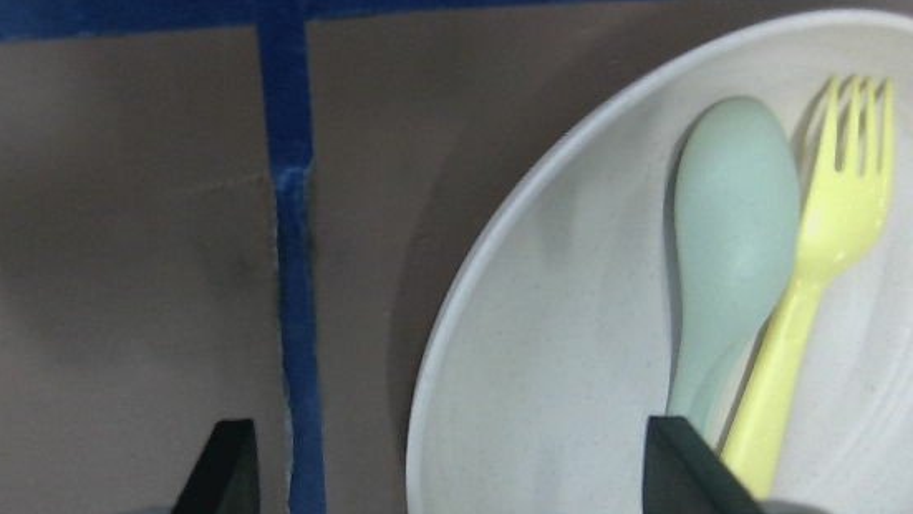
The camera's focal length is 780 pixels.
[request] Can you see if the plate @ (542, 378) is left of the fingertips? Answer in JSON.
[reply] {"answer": false}
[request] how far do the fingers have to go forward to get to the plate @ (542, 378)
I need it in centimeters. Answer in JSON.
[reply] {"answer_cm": 5.7}
